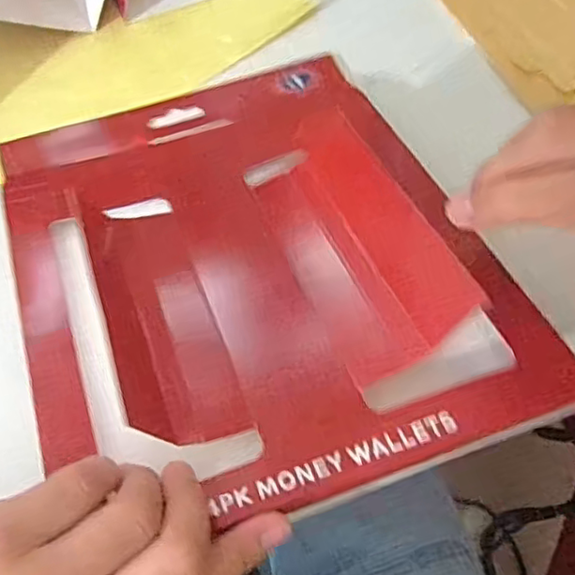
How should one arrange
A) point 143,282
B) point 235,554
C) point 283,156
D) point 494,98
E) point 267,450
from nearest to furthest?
1. point 235,554
2. point 267,450
3. point 143,282
4. point 283,156
5. point 494,98

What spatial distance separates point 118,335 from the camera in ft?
0.786

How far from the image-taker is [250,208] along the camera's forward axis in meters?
0.296

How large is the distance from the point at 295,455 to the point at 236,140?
0.586 feet

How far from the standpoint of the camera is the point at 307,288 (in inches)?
10.29

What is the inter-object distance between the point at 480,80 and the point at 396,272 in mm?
165

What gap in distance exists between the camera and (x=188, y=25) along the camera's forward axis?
14.58 inches

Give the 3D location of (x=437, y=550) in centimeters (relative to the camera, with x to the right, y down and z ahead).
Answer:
(8.7, 15.5, 36.8)

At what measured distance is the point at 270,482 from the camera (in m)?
0.209

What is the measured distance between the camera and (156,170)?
0.313 metres

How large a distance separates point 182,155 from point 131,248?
69 millimetres

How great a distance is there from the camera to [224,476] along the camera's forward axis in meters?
0.210

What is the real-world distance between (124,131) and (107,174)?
0.035 m

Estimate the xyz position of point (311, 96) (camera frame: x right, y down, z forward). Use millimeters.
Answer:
(11, -103, 342)

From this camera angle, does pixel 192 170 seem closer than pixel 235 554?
No

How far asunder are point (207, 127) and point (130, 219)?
0.250ft

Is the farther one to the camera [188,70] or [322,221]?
[188,70]

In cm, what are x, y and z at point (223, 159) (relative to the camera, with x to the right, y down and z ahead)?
(-3.4, -6.5, 31.7)

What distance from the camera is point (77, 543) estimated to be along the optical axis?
167mm

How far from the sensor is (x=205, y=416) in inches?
8.75

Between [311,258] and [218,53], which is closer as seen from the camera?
[311,258]

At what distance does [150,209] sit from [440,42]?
0.198m

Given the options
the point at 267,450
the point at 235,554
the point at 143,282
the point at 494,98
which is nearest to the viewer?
the point at 235,554
